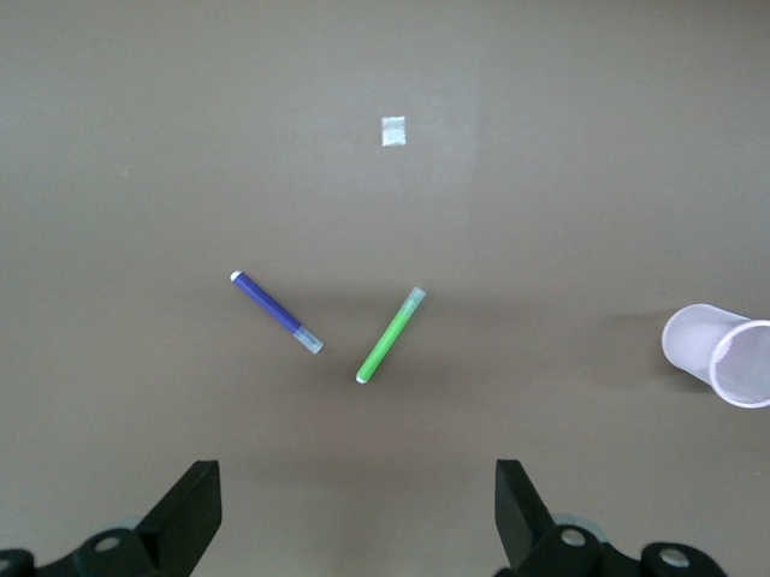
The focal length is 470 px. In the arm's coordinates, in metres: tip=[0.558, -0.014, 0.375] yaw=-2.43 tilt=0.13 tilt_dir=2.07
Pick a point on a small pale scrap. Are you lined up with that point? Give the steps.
Small pale scrap: at (394, 125)
Spot straight below the gripper: (388, 276)
Error right in the image ≈ 0.008 m
Error up in the image ≈ 0.166 m
Image right, in the arm's axes = (cos(yaw), sin(yaw)) = (cos(-2.43), sin(-2.43)) = (-0.757, -0.653)
Image up, in the arm's axes = (-sin(yaw), cos(yaw)) = (0.653, -0.757)
Move = error right × image right + error up × image up = 0.008 × (-0.757, -0.653) + 0.166 × (0.653, -0.757) = (0.102, -0.131) m
New position = tip + move = (0.558, -0.014) + (0.102, -0.131) = (0.660, -0.145) m
Distance to move = √(0.102² + (-0.131)²) = 0.166 m
Lined up (within 0.02 m)? 0.166 ≥ 0.02, so no
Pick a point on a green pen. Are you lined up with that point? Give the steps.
Green pen: at (410, 305)
Spot straight below the gripper: (388, 276)
Error right in the image ≈ 0.024 m
Error up in the image ≈ -0.033 m
Image right, in the arm's axes = (cos(yaw), sin(yaw)) = (cos(-2.43), sin(-2.43)) = (-0.757, -0.653)
Image up, in the arm's axes = (-sin(yaw), cos(yaw)) = (0.653, -0.757)
Move = error right × image right + error up × image up = 0.024 × (-0.757, -0.653) + (-0.033) × (0.653, -0.757) = (-0.040, 0.009) m
New position = tip + move = (0.558, -0.014) + (-0.040, 0.009) = (0.518, -0.005) m
Distance to move = √((-0.040)² + 0.009²) = 0.041 m
Lined up (within 0.02 m)? 0.041 ≥ 0.02, so no
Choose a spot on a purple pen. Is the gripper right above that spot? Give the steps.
Purple pen: at (238, 279)
Spot straight below the gripper: (388, 276)
Error right in the image ≈ -0.172 m
Error up in the image ≈ 0.000 m
Image right, in the arm's axes = (cos(yaw), sin(yaw)) = (cos(-2.43), sin(-2.43)) = (-0.757, -0.653)
Image up, in the arm's axes = (-sin(yaw), cos(yaw)) = (0.653, -0.757)
Move = error right × image right + error up × image up = -0.172 × (-0.757, -0.653) + 0.000 × (0.653, -0.757) = (0.130, 0.112) m
New position = tip + move = (0.558, -0.014) + (0.130, 0.112) = (0.688, 0.098) m
Distance to move = √(0.130² + 0.112²) = 0.172 m
Lined up (within 0.02 m)? 0.172 ≥ 0.02, so no
